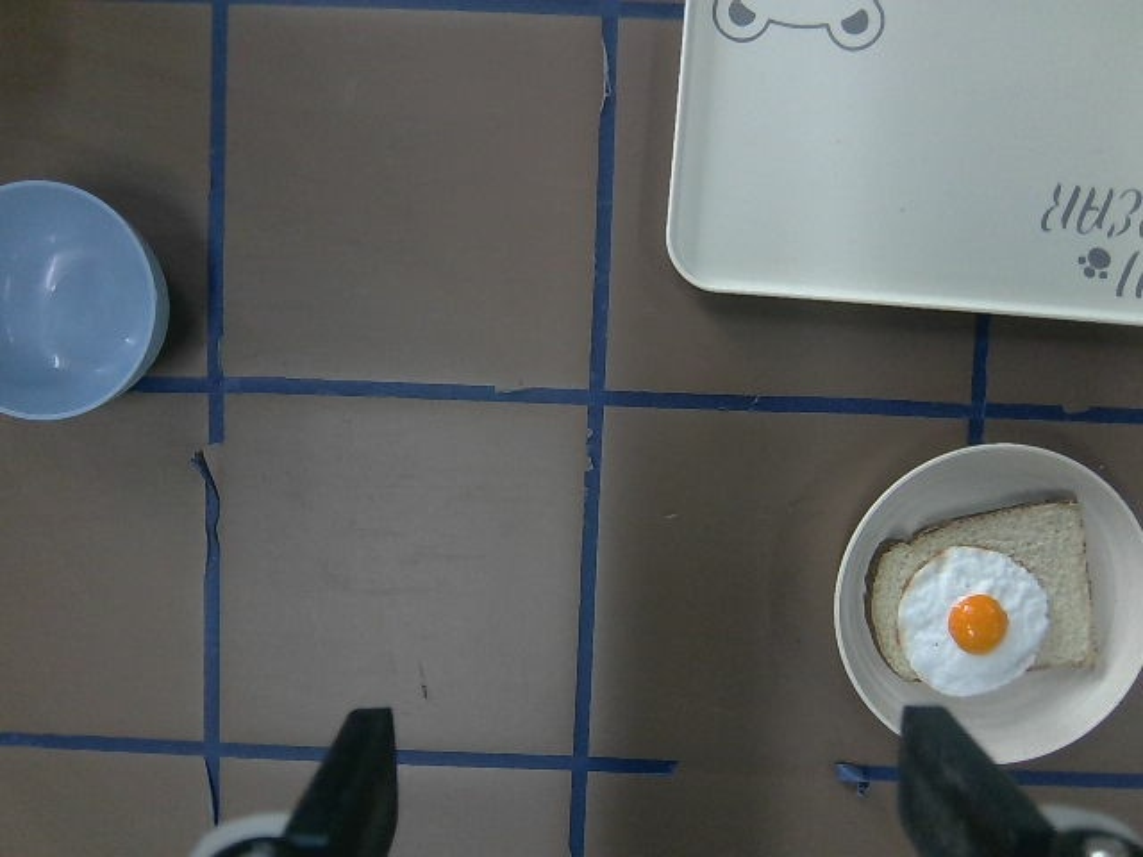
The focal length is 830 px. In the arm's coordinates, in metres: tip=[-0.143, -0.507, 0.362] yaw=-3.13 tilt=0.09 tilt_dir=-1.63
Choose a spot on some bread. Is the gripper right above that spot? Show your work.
Bread: at (1038, 534)
Where the gripper would land: (597, 509)
Gap right in the image ≈ 0.269 m
Gap up in the image ≈ -0.018 m
Image right, in the arm's axes = (cos(yaw), sin(yaw)) = (cos(-3.13), sin(-3.13)) = (-1.000, -0.012)
Image up, in the arm's axes = (-sin(yaw), cos(yaw)) = (0.012, -1.000)
Move = gap right · image right + gap up · image up = 0.269 · (-1.000, -0.012) + (-0.018) · (0.012, -1.000) = (-0.269, 0.015) m
New position = tip + move = (-0.143, -0.507) + (-0.269, 0.015) = (-0.412, -0.492) m
Distance to move = √((-0.269)² + 0.015²) = 0.269 m
Lined up (within 0.02 m)? 0.269 ≥ 0.02, so no
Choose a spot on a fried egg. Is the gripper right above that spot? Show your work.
Fried egg: at (974, 607)
Where the gripper would land: (597, 509)
Gap right in the image ≈ 0.224 m
Gap up in the image ≈ -0.061 m
Image right, in the arm's axes = (cos(yaw), sin(yaw)) = (cos(-3.13), sin(-3.13)) = (-1.000, -0.012)
Image up, in the arm's axes = (-sin(yaw), cos(yaw)) = (0.012, -1.000)
Move = gap right · image right + gap up · image up = 0.224 · (-1.000, -0.012) + (-0.061) · (0.012, -1.000) = (-0.225, 0.058) m
New position = tip + move = (-0.143, -0.507) + (-0.225, 0.058) = (-0.368, -0.449) m
Distance to move = √((-0.225)² + 0.058²) = 0.232 m
Lined up (within 0.02 m)? 0.232 ≥ 0.02, so no
